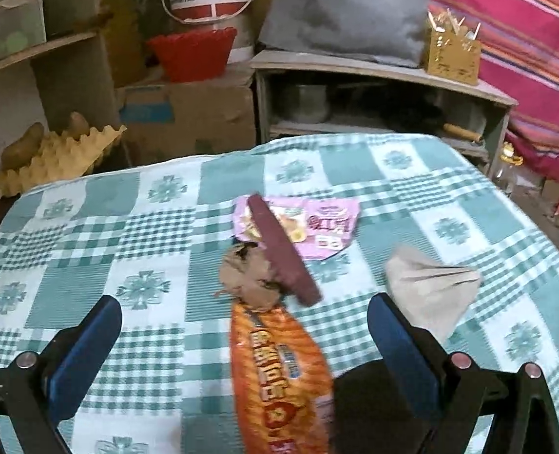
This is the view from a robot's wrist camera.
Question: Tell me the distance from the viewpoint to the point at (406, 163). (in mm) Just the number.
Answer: 401

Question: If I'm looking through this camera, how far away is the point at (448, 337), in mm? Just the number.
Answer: 202

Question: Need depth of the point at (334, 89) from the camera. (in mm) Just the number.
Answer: 828

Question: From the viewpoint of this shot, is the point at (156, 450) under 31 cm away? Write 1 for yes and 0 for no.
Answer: 1

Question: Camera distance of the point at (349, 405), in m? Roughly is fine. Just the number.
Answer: 0.15

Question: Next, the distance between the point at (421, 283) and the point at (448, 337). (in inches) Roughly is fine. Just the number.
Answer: 2

